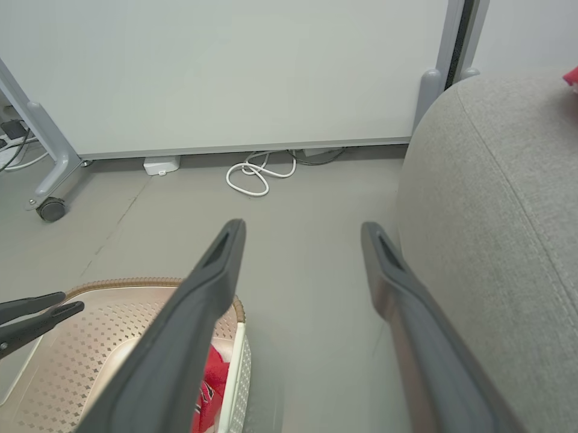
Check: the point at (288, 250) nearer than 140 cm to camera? yep
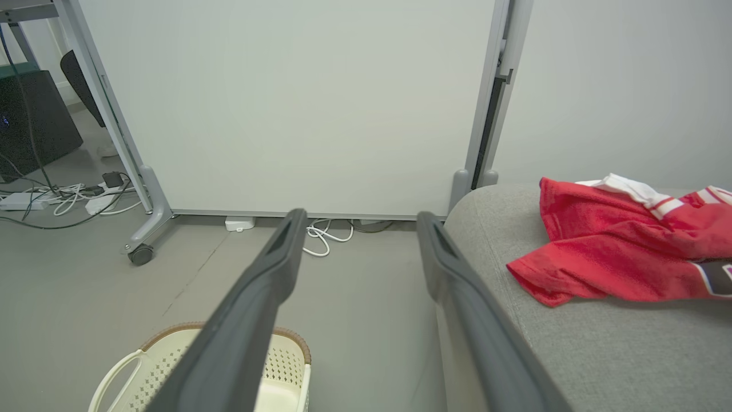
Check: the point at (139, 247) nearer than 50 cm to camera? nope
